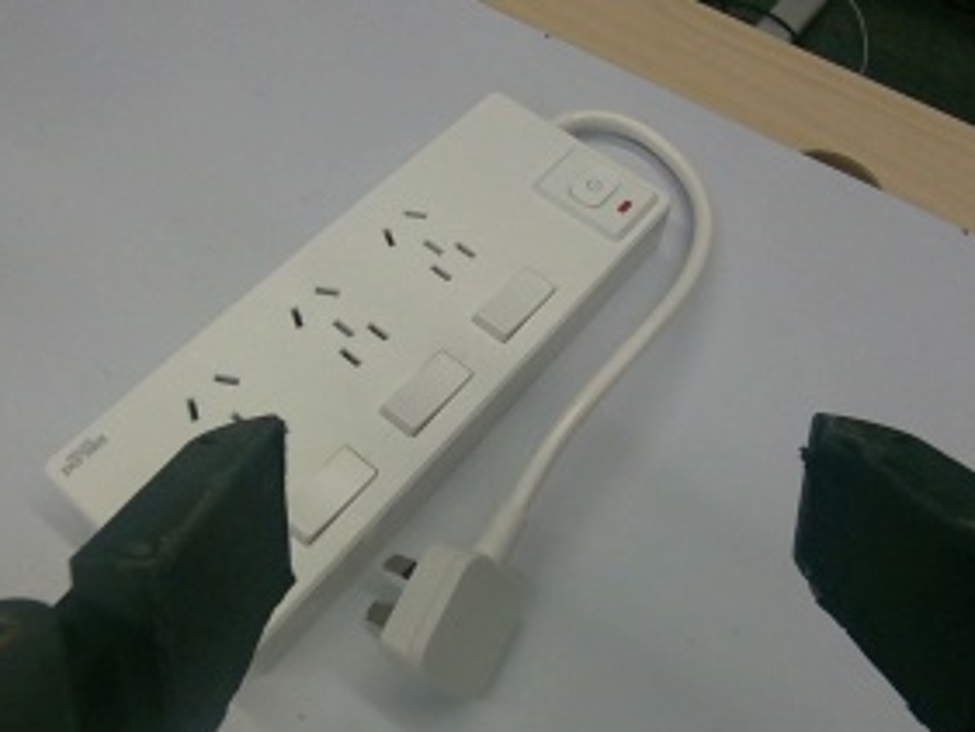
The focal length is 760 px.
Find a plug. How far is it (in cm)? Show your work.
Location: (445, 626)
Opposite edges: (416, 671), (470, 551)
Apparent size = sqrt((470 - 416)^2 + (671 - 551)^2) = 132 px
Actual size: about 3.3 cm
Depth = focal length * actual size / apparent size = 760 * 3.3 / 132 = 19.0 cm
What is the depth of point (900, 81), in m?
1.28
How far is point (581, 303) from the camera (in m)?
0.25
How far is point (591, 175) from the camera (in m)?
0.27
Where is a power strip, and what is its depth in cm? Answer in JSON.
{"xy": [397, 334], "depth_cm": 24.2}
